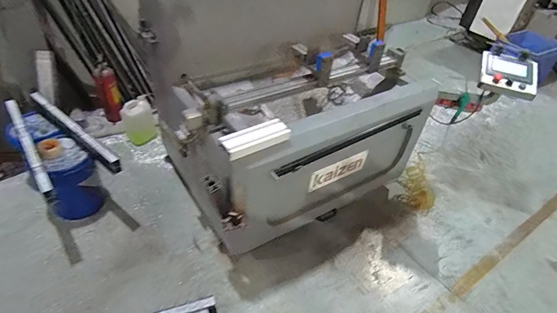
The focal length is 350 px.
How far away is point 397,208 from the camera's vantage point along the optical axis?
2124mm

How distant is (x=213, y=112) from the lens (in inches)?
56.19

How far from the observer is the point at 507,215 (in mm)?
2153

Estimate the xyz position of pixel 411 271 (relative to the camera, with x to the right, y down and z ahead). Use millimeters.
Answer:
(685, 594, 1814)

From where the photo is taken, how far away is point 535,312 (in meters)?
1.71

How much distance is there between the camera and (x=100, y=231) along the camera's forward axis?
1871mm

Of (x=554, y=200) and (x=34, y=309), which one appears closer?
(x=34, y=309)

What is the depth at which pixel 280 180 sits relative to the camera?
1443 mm

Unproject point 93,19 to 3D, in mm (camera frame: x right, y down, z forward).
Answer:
(-1268, -941, 2385)

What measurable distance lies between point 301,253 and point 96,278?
3.366ft

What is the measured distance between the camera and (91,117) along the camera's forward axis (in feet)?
8.30

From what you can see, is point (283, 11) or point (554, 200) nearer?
point (283, 11)

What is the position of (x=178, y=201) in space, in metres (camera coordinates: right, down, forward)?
(-0.592, 0.267, 2.054)

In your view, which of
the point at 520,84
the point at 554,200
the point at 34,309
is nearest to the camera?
the point at 34,309

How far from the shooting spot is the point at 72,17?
236.0 centimetres

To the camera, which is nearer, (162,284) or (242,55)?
(162,284)

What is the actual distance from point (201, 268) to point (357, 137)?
995mm

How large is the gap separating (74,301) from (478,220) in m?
2.21

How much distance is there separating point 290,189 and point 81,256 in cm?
113.8

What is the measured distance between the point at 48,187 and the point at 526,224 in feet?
8.45

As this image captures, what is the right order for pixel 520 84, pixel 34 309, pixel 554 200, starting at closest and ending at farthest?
pixel 34 309 → pixel 520 84 → pixel 554 200

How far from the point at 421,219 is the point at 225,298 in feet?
4.03

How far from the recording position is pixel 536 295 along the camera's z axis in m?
1.79
